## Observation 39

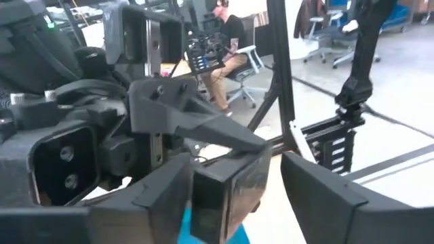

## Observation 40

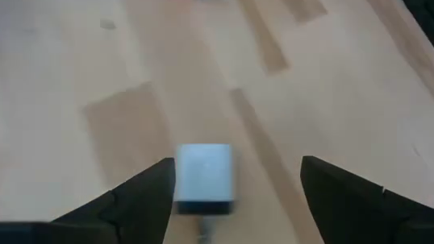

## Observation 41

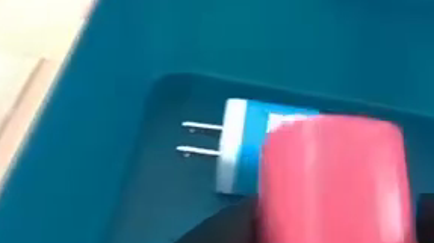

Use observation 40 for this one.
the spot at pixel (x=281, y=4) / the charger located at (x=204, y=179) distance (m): 0.14
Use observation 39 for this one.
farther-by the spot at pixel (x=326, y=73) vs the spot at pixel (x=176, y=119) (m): 3.73
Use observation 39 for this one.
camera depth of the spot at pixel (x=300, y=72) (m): 4.21
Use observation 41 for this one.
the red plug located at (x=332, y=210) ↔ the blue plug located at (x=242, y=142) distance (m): 0.11
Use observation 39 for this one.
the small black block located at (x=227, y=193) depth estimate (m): 0.10
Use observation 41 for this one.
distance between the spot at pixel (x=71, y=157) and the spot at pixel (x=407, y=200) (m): 0.12
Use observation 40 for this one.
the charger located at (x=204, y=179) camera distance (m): 0.13
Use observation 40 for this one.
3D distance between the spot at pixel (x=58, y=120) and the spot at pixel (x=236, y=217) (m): 0.13
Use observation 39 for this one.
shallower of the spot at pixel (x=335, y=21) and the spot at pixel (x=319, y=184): spot at pixel (x=319, y=184)
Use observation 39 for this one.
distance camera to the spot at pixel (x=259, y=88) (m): 3.59
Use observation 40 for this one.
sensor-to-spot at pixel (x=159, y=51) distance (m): 0.18
